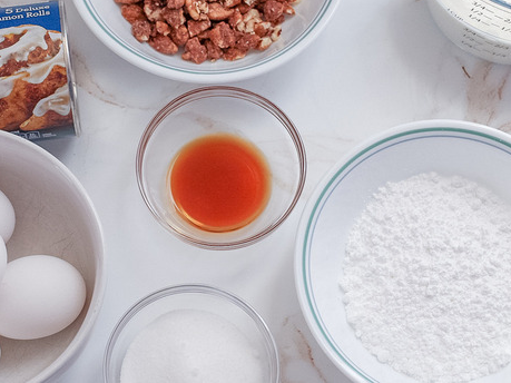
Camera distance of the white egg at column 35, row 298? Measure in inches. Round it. Close to 25 in.
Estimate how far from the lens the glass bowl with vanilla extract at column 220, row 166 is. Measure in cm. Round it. Somewhere near 71 cm.
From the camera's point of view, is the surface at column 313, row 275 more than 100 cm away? no
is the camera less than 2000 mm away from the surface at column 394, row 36 yes
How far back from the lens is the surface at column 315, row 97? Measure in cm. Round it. Looks like 72 cm.
